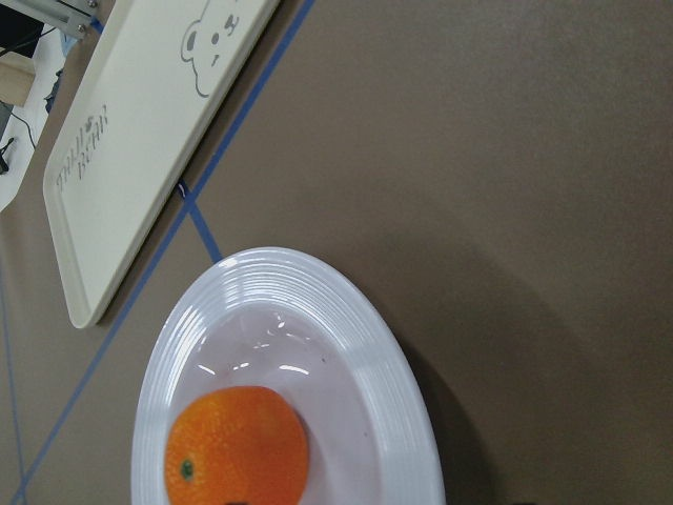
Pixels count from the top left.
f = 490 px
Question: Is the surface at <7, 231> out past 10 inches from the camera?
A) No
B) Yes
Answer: B) Yes

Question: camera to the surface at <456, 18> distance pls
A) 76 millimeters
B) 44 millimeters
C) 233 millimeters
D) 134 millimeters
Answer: C) 233 millimeters

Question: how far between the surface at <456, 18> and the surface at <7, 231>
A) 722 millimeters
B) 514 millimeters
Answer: A) 722 millimeters

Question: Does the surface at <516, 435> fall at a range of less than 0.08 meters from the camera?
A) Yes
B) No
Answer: B) No

